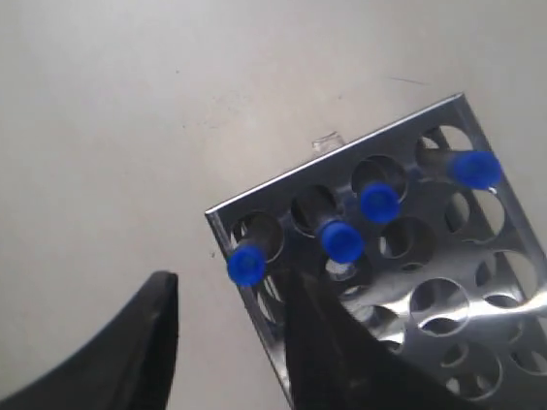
How far left/right must the TCP travel to sit in line with the blue cap at x=476, y=169?
My estimate is 7.4 cm right.
how far do the fingers have to go forward to get to the blue cap at x=476, y=169
It's 3.5 cm.
